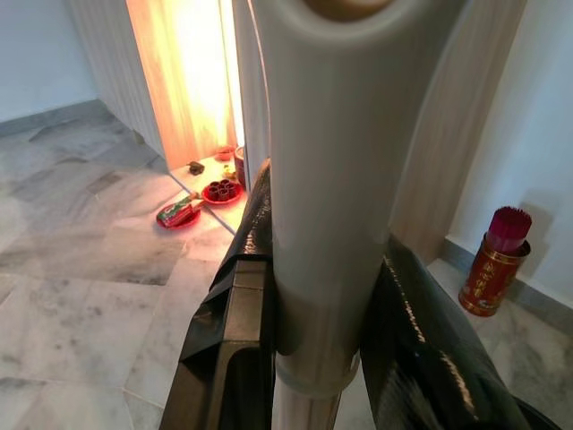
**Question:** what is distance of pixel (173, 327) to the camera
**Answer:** Roughly 95.0 centimeters from the viewpoint.

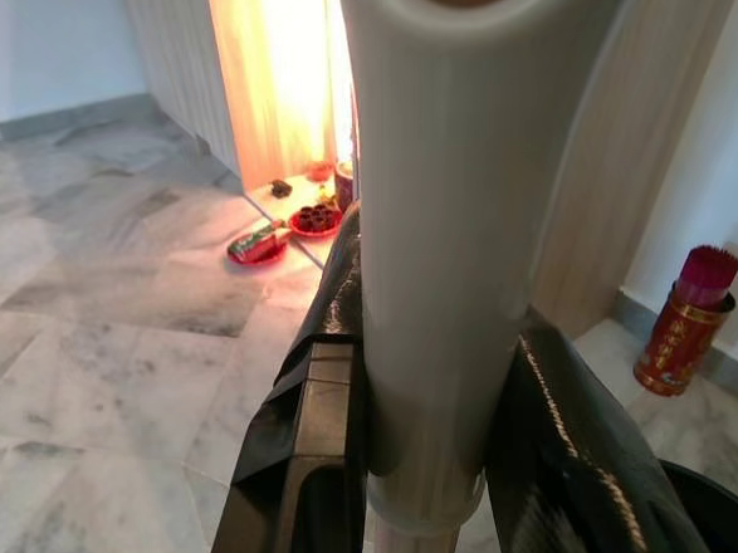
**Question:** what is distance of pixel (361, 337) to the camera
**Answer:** Roughly 7.0 centimeters from the viewpoint.

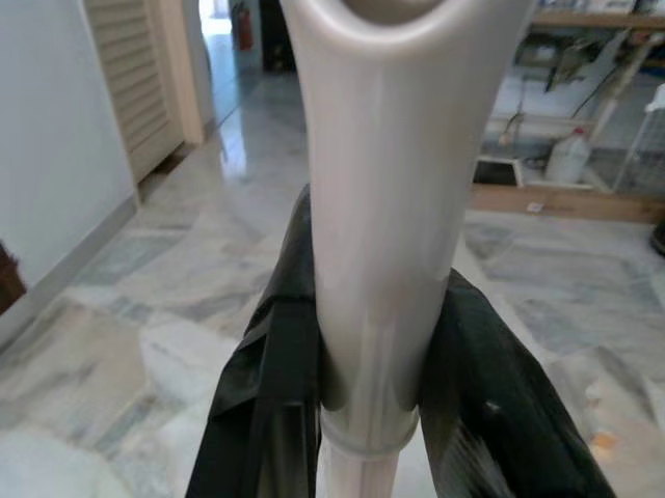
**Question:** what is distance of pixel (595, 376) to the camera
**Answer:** Roughly 100.6 centimeters from the viewpoint.

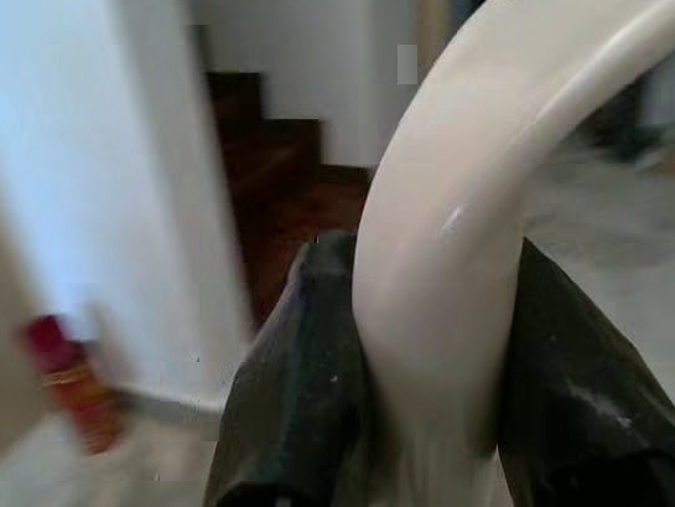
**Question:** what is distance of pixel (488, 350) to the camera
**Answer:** Roughly 6.1 centimeters from the viewpoint.

